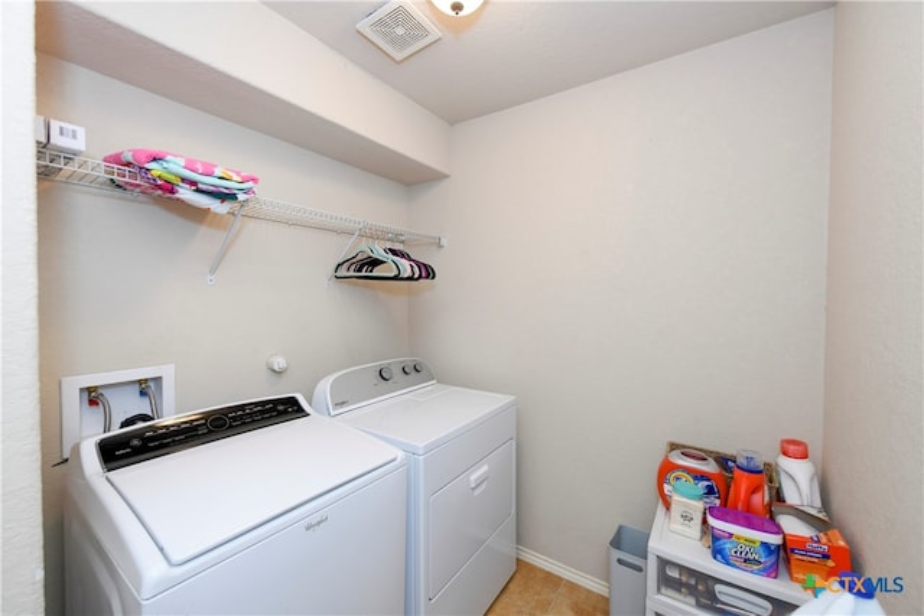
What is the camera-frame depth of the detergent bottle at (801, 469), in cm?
124.2
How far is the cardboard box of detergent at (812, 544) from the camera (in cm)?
105.3
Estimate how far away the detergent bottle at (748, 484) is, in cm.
123.1
